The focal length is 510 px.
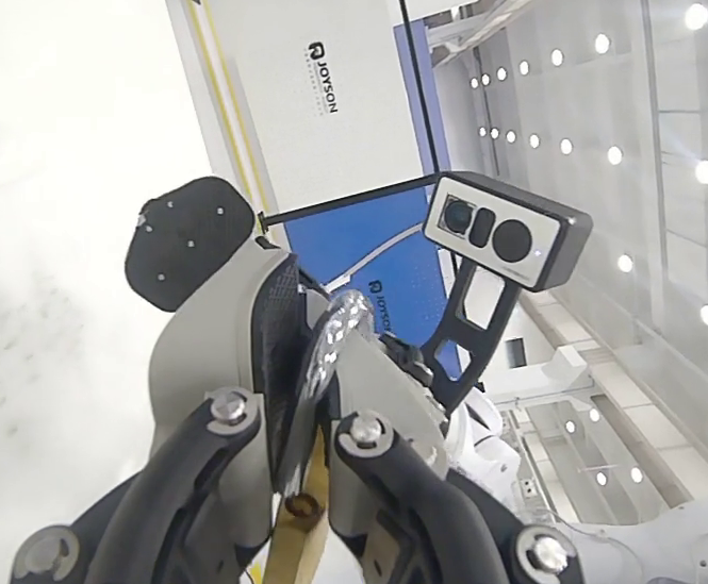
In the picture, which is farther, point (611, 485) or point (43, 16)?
point (611, 485)

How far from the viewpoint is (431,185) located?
119.48 inches

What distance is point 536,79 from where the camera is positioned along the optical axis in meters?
7.687

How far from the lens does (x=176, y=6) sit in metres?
2.419

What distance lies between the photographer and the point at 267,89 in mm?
2895

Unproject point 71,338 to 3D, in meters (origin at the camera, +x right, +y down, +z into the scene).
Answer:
(-0.184, 0.030, 0.315)

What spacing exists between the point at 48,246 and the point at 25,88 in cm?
10.5

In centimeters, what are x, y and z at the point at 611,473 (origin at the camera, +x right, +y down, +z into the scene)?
(325.7, 230.5, 656.1)

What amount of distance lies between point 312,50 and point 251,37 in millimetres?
349

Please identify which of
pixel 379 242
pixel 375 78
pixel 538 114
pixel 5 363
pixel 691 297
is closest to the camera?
pixel 5 363

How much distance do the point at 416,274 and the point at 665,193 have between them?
14.500 ft

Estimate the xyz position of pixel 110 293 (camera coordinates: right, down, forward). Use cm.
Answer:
(-18.4, 0.1, 36.9)

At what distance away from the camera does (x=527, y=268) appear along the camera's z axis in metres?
0.227

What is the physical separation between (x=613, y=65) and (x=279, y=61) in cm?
518.8

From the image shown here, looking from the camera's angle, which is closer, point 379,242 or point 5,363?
point 5,363

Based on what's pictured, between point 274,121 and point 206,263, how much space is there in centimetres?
294.8

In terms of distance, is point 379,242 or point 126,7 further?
point 379,242

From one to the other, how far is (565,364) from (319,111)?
5.763 metres

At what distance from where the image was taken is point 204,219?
0.208 metres

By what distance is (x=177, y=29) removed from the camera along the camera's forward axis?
2.390 metres

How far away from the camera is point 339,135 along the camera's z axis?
296.1 centimetres

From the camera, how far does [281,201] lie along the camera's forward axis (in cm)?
313.1

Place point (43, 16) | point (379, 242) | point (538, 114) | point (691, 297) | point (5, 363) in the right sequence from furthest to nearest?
point (538, 114) → point (691, 297) → point (379, 242) → point (43, 16) → point (5, 363)
